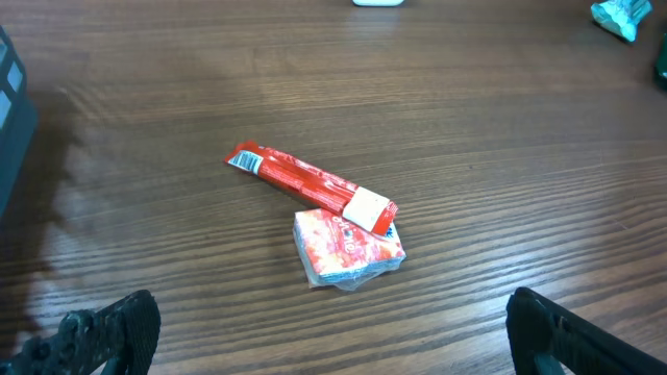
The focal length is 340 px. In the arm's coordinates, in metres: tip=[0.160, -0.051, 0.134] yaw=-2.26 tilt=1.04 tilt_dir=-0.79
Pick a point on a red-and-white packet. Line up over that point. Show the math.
Red-and-white packet: pixel (350, 201)
Going straight down, the gripper lands at: (294, 364)
Offset right in the picture ≈ 0.032 m
Offset up in the picture ≈ 0.106 m
Picture right, in the arm's axes = (cos(yaw), sin(yaw)) = (cos(-2.26), sin(-2.26)) = (-0.636, -0.772)
Picture up, in the arm's axes = (-sin(yaw), cos(yaw)) = (0.772, -0.636)
Move = offset right × picture right + offset up × picture up = 0.032 × (-0.636, -0.772) + 0.106 × (0.772, -0.636) = (0.061, -0.092) m
Goal = tip + move = (0.160, -0.051) + (0.061, -0.092) = (0.221, -0.143) m
Length of the move = √(0.061² + (-0.092)²) = 0.110 m
Already lined up (within 0.02 m)? 0.110 ≥ 0.02, so no
